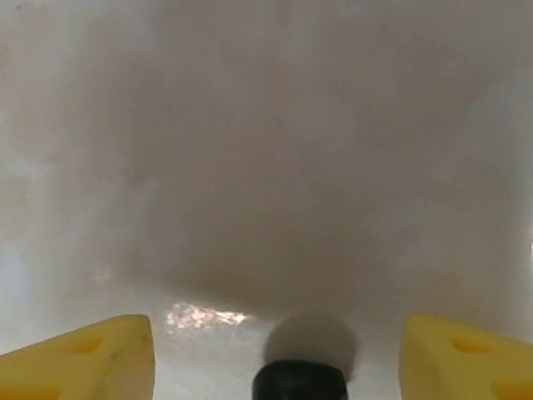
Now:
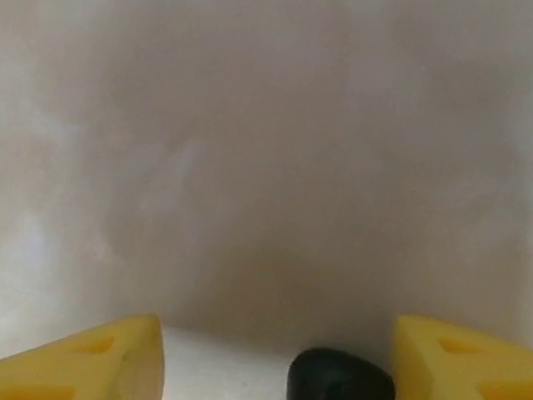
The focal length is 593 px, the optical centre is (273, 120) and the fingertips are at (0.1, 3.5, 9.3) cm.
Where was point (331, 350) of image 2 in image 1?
[292, 361]
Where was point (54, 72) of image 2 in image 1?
[28, 119]
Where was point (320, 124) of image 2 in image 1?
[265, 161]
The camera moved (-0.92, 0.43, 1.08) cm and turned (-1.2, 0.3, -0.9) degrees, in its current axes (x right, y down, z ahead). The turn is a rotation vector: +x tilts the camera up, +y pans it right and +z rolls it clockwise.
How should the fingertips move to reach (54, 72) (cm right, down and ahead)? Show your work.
In image 1: (28, 119)
Lens distortion: small
With the camera's turn undone = (28, 119) rotated by (1.2, -0.3, 0.9) degrees = (24, 103)
Parallax in y = 103 − 72 = 31 px
Pixels from centre = 103 − 120 = -17 px
Depth = (focal length × move down − pixels from centre × move ahead) / parallax = (593 × 0.43 − (-17) × 1.08) / 31 = (254.99 − (-18.36)) / 31 = 273.35 / 31 = 8.8 cm
Right of the camera = (x − centre x) × depth / focal length = (54 − 273) × 8.8 / 593 = -3.2 cm
Down from the camera = (y − centre y) × depth / focal length = (72 − 120) × 8.8 / 593 = -0.7 cm
From the fingertips = (right, down, depth) − fingertips = (-3.2, -0.7, 8.8) − (0.1, 3.5, 9.3) = (-3.3, -4.2, -0.5) cm
Between the fingers? no
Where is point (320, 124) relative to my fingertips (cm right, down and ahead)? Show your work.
In image 1: (265, 161)
Lens distortion: small
With the camera's turn undone = (265, 161) rotated by (1.2, -0.3, 0.9) degrees = (261, 148)
Parallax in x = 261 − 320 = -59 px
Pixels from centre = 261 − 273 = -12 px
Depth = (focal length × move right − pixels from centre × move ahead) / parallax = (593 × (-0.92) − (-12) × 1.08) / (-59) = (-545.56 − (-12.96)) / (-59) = -532.6 / (-59) = 9.0 cm
Right of the camera = (x − centre x) × depth / focal length = (320 − 273) × 9.0 / 593 = 0.7 cm
Down from the camera = (y − centre y) × depth / focal length = (124 − 120) × 9.0 / 593 = 0.1 cm
From the fingertips = (right, down, depth) − fingertips = (0.7, 0.1, 9.0) − (0.1, 3.5, 9.3) = (0.6, -3.4, -0.3) cm
Between the fingers? no
